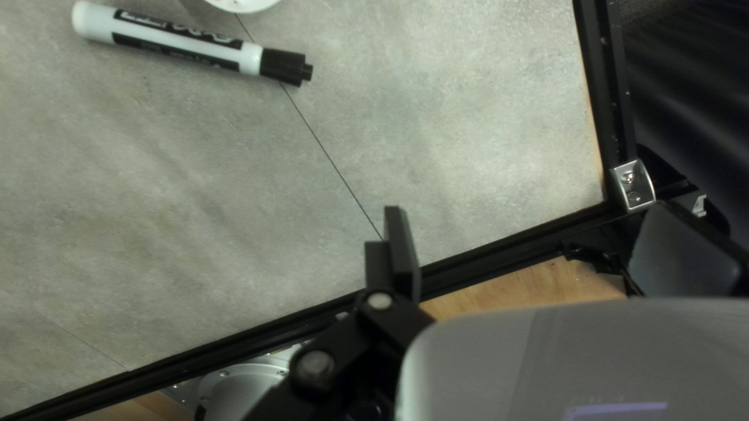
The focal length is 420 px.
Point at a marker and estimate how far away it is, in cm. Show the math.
Position in the image: (179, 41)
Endpoints: (188, 60), (194, 29)
Apparent span = √((194 - 188)² + (60 - 29)²) = 32 px
Actual span ≈ 1.5 cm
Distance from the camera = focal length · actual span / apparent span = 420 · 1.5 / 32 = 19.7 cm
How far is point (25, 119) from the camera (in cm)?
23.9
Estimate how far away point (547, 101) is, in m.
0.254
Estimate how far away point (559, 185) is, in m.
0.289
